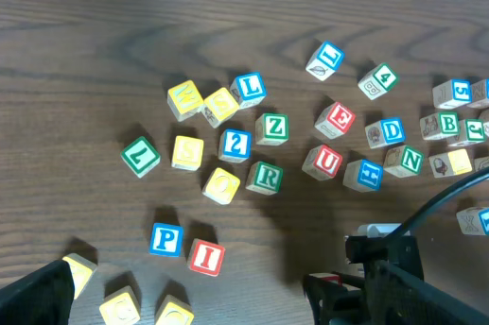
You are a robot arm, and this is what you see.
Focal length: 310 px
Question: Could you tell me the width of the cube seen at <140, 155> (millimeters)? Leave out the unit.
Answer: 32

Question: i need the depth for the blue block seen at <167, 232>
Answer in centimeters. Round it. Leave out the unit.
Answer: 31

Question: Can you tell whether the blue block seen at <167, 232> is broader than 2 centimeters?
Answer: yes

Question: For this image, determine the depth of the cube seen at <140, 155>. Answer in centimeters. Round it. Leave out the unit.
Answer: 32

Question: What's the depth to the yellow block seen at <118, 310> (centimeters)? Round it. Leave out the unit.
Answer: 29

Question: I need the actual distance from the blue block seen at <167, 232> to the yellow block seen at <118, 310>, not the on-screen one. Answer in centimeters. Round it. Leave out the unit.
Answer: 9

